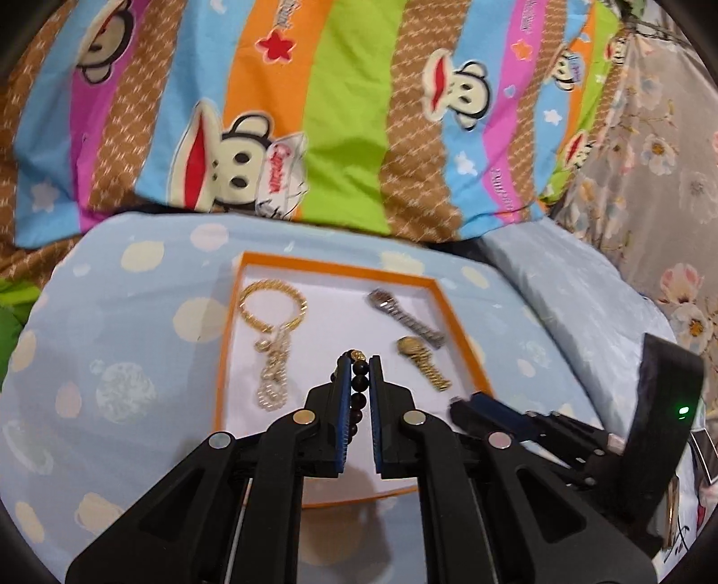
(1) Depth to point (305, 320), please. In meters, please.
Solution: 0.241 m
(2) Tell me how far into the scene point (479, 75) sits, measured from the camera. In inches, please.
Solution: 17.7 in
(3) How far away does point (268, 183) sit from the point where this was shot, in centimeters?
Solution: 37.0 cm
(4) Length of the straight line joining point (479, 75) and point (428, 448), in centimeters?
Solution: 71.4 cm
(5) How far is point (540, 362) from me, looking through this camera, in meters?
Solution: 0.304 m
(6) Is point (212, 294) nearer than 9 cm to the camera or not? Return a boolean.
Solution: false
